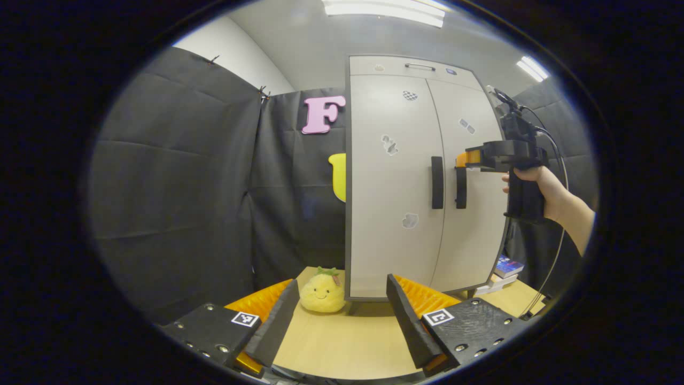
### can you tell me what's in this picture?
a fisheye view shows a pale two-door cabinet with stickers and black handles, a smiling yellow plush toy on a wooden surface, a pink letter f on a black curtain, and a hand holding a gripper on the right, with another gripper's jaws at the bottom.

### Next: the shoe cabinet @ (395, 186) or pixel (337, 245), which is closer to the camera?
shoe cabinet @ (395, 186)

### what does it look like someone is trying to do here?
someone seems to be using a hand-held gripper to open or close a cabinet door by its black handle.

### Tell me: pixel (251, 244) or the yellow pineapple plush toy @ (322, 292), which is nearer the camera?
yellow pineapple plush toy @ (322, 292)

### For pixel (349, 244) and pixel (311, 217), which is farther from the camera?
pixel (311, 217)

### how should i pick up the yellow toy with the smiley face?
close the jaws gently around its sides, since it looks soft and will squash a bit.

